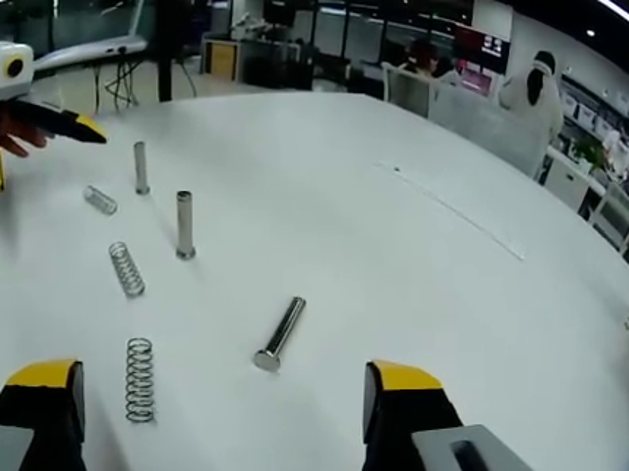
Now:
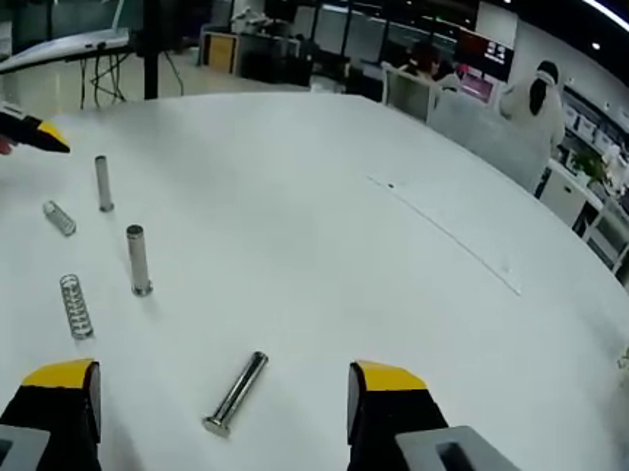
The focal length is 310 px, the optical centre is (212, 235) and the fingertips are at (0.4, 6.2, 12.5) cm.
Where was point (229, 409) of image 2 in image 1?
[279, 341]
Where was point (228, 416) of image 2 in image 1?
[278, 348]
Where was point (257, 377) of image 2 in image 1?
[299, 316]
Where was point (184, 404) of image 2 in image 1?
[233, 348]
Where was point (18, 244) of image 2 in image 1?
[60, 224]
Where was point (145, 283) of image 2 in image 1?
[189, 248]
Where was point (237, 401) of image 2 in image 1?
[284, 336]
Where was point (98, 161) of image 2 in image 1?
[137, 147]
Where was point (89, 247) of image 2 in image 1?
[131, 222]
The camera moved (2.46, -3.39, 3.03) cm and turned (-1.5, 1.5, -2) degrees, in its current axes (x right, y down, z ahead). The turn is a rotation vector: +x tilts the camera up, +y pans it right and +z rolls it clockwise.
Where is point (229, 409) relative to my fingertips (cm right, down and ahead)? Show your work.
Same point in image 1: (279, 341)
Lens distortion: too large to triangulate
Depth ≈ 15.6 cm
Right of the camera ≈ 1.0 cm
Down from the camera ≈ 9.9 cm
Offset = (right, down, depth) − fingertips = (1.0, 9.9, 15.6) − (0.4, 6.2, 12.5) = (0.6, 3.7, 3.1) cm
Between the fingers? no
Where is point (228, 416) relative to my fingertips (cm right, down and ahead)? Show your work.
Same point in image 1: (278, 348)
Lens distortion: too large to triangulate
Depth ≈ 15.3 cm
Right of the camera ≈ 0.9 cm
Down from the camera ≈ 10.2 cm
Offset = (right, down, depth) − fingertips = (0.9, 10.2, 15.3) − (0.4, 6.2, 12.5) = (0.5, 4.0, 2.8) cm
Between the fingers? no
